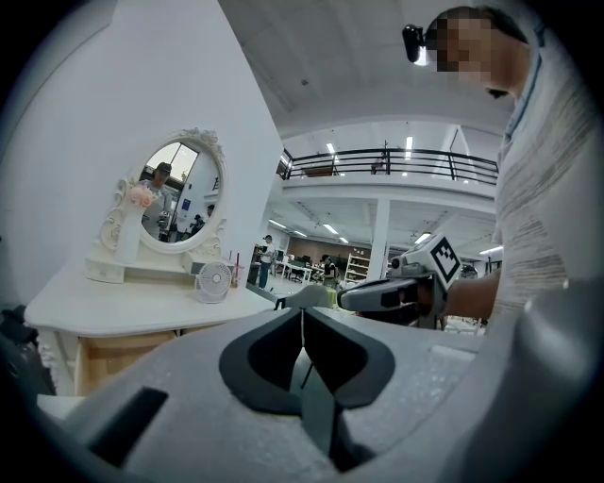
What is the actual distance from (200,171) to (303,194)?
287.6cm

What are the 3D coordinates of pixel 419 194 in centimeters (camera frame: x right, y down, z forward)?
(214.1, -81.9, 213.3)

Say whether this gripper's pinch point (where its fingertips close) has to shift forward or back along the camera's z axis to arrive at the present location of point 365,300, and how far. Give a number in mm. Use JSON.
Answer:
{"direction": "forward", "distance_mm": 52}

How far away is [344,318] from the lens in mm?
85

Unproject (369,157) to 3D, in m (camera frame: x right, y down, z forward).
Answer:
(1.557, -1.930, 2.897)

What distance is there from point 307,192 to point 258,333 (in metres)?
3.49

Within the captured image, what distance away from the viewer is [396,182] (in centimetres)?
229.4

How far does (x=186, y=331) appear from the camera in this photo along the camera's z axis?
0.37 m

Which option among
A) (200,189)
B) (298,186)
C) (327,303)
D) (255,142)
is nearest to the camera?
(200,189)

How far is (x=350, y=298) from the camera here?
16.6 centimetres

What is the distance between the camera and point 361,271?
470.9 centimetres

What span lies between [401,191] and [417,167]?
106.9cm

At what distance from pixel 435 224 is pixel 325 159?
12.243 ft

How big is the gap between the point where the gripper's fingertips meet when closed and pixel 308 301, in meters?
1.39

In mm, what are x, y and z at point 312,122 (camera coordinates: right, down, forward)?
(307, -3646, 3695)

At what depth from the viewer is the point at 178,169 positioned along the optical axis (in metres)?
0.57

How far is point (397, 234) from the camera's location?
4.20m

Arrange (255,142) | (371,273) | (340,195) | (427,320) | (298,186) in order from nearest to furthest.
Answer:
(427,320), (255,142), (371,273), (340,195), (298,186)

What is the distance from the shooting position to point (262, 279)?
413.3cm

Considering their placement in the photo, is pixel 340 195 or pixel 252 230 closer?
pixel 252 230

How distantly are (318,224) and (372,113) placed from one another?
363.8cm

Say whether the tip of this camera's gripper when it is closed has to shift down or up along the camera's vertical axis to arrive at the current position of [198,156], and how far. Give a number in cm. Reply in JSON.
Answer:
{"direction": "up", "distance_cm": 53.2}

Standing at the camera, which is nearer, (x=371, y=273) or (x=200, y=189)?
(x=200, y=189)

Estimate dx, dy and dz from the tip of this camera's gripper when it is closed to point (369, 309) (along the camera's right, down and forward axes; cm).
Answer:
(7.6, 3.6, 4.9)

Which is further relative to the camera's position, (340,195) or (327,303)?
(340,195)

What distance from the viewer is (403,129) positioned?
309.3 centimetres

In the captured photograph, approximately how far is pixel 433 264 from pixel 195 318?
646 millimetres
